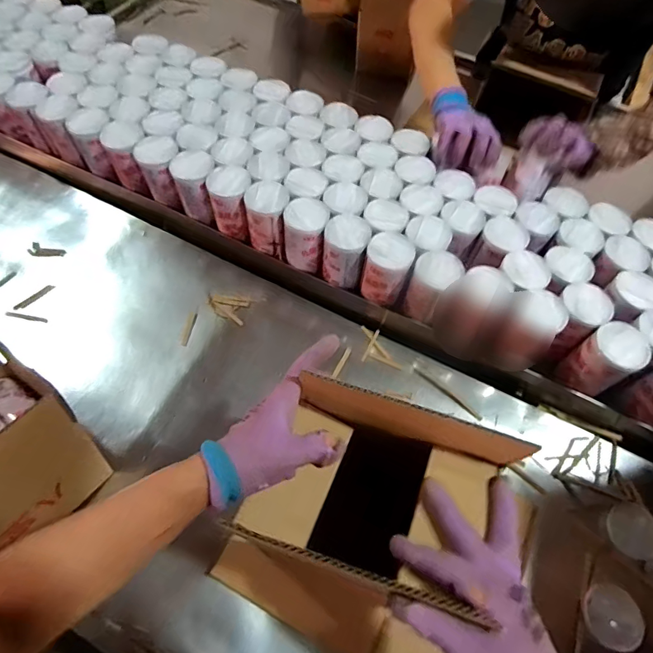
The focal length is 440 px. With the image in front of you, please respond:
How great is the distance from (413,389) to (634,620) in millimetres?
362

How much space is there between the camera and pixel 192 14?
109.4 cm

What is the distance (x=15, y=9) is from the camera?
0.785m

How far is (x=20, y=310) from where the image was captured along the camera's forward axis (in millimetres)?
668

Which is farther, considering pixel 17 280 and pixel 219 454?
pixel 17 280

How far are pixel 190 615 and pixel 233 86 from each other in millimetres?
766

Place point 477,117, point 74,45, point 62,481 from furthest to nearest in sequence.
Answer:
point 74,45 > point 477,117 > point 62,481

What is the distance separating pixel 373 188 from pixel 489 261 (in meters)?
0.197

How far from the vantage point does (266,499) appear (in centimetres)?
36.5

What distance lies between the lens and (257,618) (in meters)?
0.480

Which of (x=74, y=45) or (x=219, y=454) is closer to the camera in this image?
(x=219, y=454)

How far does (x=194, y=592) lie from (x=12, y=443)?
0.259 metres

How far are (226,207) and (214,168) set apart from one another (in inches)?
2.55

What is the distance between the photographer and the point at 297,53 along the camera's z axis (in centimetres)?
141.7

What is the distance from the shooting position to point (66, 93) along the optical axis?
692 millimetres

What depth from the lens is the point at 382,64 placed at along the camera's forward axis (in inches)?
37.78

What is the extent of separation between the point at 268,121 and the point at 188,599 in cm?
67.1

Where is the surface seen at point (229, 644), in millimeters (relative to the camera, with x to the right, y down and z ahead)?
(-105, 343, 470)

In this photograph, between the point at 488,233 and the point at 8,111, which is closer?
the point at 488,233

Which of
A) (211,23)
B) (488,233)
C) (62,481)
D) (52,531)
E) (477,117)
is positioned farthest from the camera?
(211,23)

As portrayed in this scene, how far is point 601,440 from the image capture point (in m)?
0.610

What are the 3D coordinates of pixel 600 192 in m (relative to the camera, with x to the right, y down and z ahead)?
(0.704, -0.346, 1.120)

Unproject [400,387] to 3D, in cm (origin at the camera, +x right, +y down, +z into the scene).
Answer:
(10.8, 8.9, 64.1)
